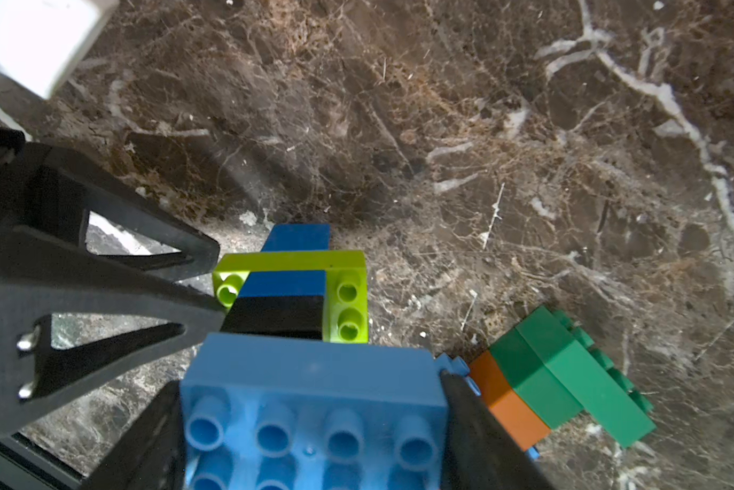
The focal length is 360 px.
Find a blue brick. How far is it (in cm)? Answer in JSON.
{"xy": [317, 422], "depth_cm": 8.4}
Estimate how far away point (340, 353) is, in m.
0.097
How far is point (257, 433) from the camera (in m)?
0.081
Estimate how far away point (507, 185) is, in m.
0.190
